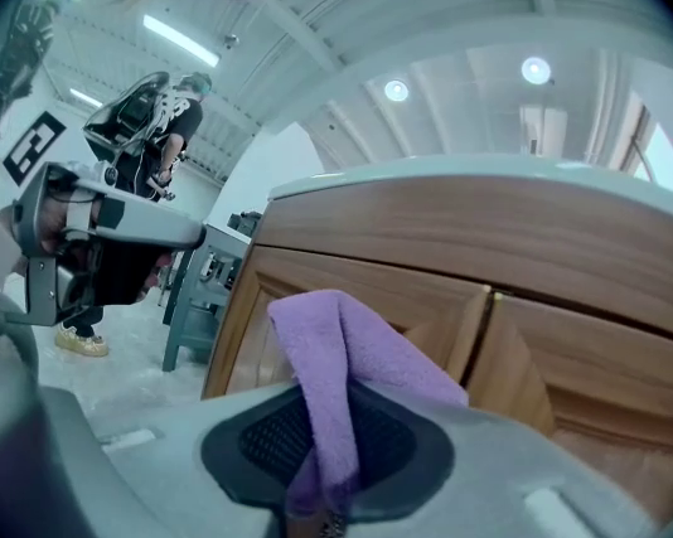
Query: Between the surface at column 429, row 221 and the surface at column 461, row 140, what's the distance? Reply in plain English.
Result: The distance separating the surface at column 429, row 221 and the surface at column 461, row 140 is roughly 7.17 metres.
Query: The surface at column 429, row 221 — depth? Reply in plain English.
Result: From the lens, the surface at column 429, row 221 is about 0.11 metres away.
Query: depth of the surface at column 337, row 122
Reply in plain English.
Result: The distance from the camera to the surface at column 337, row 122 is 5.62 metres.
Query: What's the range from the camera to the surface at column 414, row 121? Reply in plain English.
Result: The image puts the surface at column 414, row 121 at a depth of 5.04 metres.
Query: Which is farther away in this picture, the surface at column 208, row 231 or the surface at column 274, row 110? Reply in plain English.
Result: As for the surface at column 208, row 231 and the surface at column 274, row 110, the farther away is the surface at column 274, row 110.
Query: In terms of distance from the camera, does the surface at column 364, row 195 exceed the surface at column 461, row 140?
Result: no
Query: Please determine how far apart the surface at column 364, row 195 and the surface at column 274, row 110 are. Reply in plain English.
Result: From the surface at column 364, row 195 to the surface at column 274, row 110 it is 3.44 metres.
